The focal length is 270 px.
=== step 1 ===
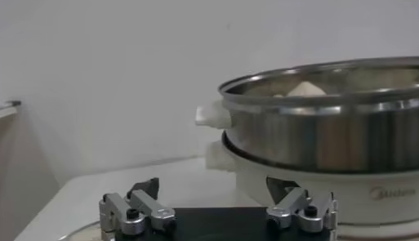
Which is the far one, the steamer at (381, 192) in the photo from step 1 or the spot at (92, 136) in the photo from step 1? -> The spot at (92, 136) in the photo from step 1 is the more distant one.
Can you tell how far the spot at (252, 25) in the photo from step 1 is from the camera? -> Somewhere near 25.5in.
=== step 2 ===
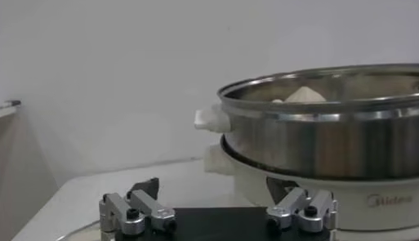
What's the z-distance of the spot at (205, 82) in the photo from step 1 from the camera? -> Close to 26.4in.
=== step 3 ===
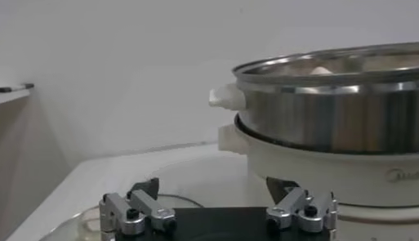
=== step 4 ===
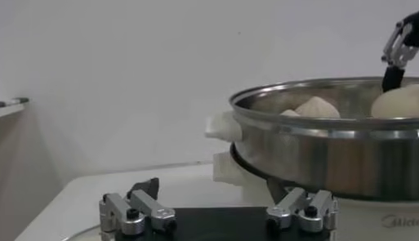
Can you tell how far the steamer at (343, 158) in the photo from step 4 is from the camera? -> The camera is 9.2in from the steamer at (343, 158) in the photo from step 4.
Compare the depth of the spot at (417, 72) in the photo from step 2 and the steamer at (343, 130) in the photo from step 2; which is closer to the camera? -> The steamer at (343, 130) in the photo from step 2.
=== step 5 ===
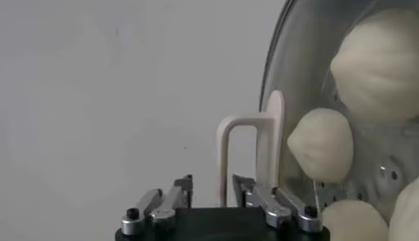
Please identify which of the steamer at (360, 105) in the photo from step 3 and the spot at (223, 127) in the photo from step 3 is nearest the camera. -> That would be the steamer at (360, 105) in the photo from step 3.
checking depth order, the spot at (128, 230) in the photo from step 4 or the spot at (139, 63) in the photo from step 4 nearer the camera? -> I'd say the spot at (128, 230) in the photo from step 4.
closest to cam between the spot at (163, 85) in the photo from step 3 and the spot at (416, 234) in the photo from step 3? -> That's the spot at (416, 234) in the photo from step 3.
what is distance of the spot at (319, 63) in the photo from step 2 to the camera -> Estimated at 27.1in.
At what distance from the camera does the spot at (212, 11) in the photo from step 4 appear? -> Roughly 24.4in from the viewpoint.
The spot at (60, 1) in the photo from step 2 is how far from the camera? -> The spot at (60, 1) in the photo from step 2 sits about 23.1in away.
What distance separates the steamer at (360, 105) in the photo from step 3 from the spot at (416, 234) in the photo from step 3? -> My estimate is 5.2in.
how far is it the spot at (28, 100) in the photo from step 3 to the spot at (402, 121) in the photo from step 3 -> My estimate is 29.4in.
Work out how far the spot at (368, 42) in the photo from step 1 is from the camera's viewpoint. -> About 27.1in.
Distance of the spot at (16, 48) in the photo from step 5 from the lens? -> That's 19.6in.
